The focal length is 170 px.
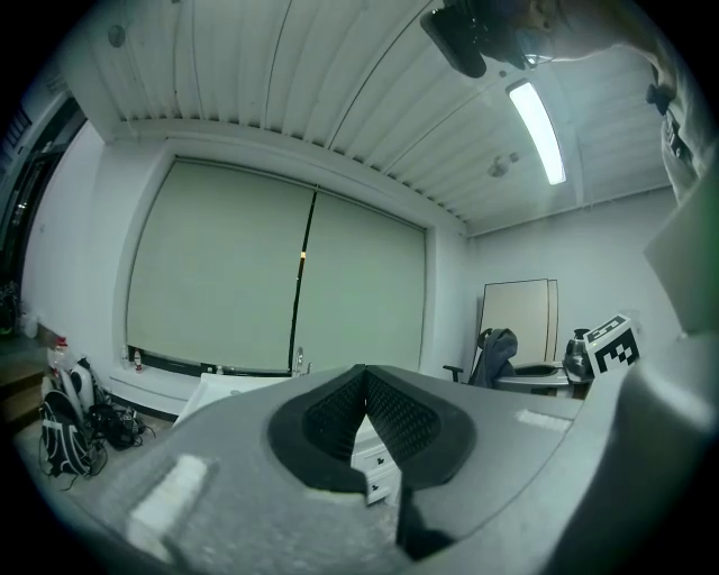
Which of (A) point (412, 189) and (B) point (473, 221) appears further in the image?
(B) point (473, 221)

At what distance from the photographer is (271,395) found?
6.8cm

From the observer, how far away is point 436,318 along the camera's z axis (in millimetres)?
2110

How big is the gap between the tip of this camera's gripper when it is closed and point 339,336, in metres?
1.64

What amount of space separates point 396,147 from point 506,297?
88.49 inches

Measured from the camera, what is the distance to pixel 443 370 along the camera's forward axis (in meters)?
2.09

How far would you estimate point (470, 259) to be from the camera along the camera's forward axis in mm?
2729

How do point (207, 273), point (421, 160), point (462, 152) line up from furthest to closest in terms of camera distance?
point (421, 160), point (462, 152), point (207, 273)

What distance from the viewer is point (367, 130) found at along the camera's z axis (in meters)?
1.28

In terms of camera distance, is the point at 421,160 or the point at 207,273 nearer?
the point at 207,273

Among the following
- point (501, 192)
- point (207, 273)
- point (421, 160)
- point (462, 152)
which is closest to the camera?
point (207, 273)

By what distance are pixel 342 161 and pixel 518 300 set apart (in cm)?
267.8

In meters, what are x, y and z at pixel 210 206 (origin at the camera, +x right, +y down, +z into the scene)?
(-1.399, -0.712, 1.188)

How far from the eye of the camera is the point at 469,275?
267.0 cm

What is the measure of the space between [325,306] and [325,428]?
5.281 feet

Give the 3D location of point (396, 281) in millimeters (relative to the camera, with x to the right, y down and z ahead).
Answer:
(431, -16, 2081)

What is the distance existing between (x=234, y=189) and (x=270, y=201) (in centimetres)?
39.1

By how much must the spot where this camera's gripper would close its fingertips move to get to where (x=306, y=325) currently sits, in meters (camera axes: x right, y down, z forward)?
(-0.525, 0.346, 1.412)

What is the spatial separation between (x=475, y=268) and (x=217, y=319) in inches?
139.62

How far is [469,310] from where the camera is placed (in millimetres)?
2543

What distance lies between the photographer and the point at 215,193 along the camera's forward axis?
47.60 inches

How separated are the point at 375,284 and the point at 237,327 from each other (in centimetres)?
145.1

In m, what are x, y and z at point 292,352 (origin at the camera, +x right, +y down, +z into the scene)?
(-0.631, 0.640, 1.432)

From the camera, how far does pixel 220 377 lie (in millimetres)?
626

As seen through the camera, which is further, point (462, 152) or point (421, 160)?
point (421, 160)

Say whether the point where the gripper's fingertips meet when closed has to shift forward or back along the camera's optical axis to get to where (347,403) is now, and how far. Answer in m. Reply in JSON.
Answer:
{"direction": "back", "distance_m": 0.027}

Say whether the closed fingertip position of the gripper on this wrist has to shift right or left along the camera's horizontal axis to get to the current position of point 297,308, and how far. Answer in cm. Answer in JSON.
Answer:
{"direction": "left", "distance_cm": 60.2}
